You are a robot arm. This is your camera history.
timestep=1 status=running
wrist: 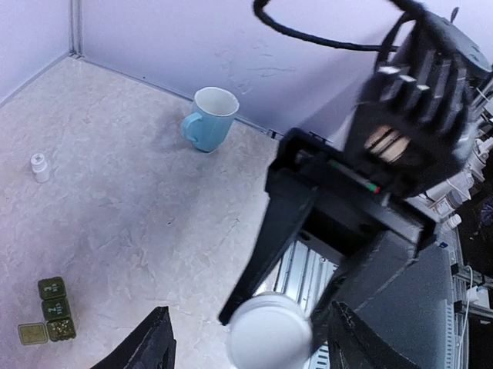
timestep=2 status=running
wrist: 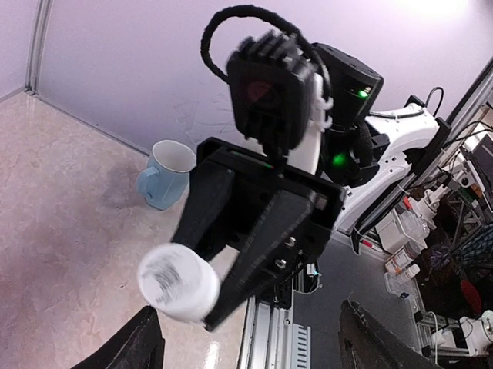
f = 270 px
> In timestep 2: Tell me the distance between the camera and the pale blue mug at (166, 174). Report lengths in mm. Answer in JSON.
{"estimate_mm": 424}
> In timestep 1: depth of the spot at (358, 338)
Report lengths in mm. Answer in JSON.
{"estimate_mm": 66}
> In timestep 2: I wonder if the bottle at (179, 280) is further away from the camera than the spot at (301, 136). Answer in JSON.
{"estimate": false}
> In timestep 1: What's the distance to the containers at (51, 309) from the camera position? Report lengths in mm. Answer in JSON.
{"estimate_mm": 271}
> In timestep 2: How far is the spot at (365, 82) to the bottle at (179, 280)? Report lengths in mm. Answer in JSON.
{"estimate_mm": 183}
